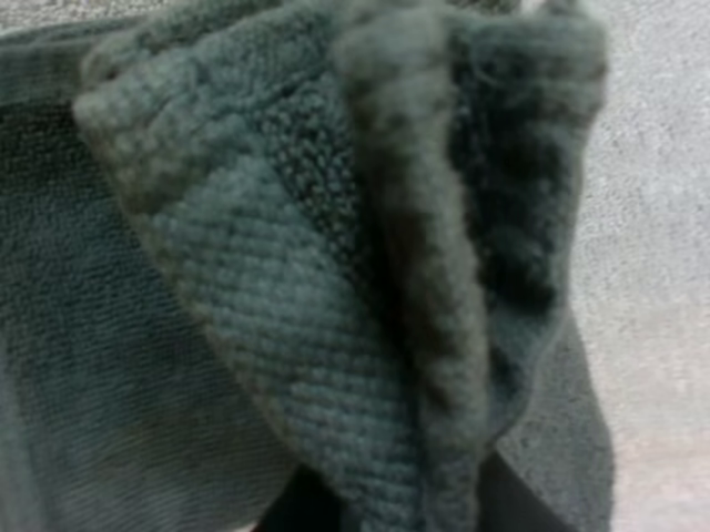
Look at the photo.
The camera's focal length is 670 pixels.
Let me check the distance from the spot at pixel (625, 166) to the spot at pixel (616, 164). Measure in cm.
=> 0.4 centimetres.
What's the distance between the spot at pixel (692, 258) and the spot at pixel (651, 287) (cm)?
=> 2.0 centimetres.
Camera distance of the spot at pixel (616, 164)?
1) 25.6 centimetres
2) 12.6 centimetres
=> 1) 25.6 centimetres
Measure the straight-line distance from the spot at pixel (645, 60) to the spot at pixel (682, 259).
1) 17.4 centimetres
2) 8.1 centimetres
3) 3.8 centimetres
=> 2) 8.1 centimetres
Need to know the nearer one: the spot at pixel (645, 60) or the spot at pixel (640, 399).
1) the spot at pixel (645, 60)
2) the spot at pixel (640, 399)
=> 1) the spot at pixel (645, 60)
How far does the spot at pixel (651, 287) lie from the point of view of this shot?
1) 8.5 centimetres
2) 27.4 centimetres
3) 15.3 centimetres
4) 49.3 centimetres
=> 2) 27.4 centimetres
